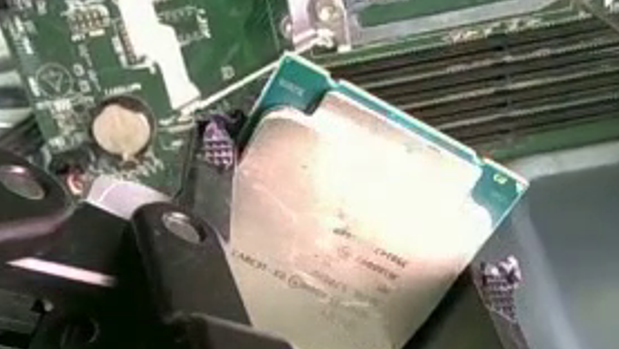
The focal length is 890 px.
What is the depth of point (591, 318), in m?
0.248
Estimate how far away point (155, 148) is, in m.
0.319
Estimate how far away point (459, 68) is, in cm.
29.7
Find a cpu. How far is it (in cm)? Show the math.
Location: (351, 227)
Endpoints: (235, 170), (443, 293)
Span in the image = √((443 - 235)² + (293 - 170)²) = 242 px
Actual span ≈ 4.2 cm
Distance from the camera = focal length · actual span / span in the image = 890 · 4.2 / 242 = 15.4 cm
